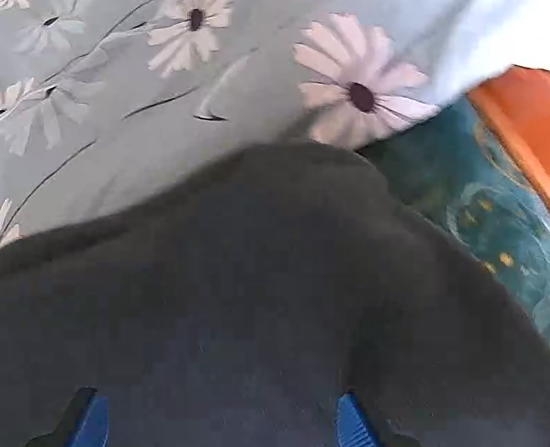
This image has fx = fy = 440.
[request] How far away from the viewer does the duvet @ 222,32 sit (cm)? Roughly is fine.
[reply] 41 cm
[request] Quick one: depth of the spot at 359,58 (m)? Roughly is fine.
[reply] 0.36 m
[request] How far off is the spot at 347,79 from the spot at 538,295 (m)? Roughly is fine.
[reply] 0.24 m
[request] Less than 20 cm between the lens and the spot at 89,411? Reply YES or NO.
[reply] YES
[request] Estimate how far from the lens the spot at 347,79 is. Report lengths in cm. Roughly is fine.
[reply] 37 cm
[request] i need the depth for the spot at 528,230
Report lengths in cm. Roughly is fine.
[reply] 32 cm
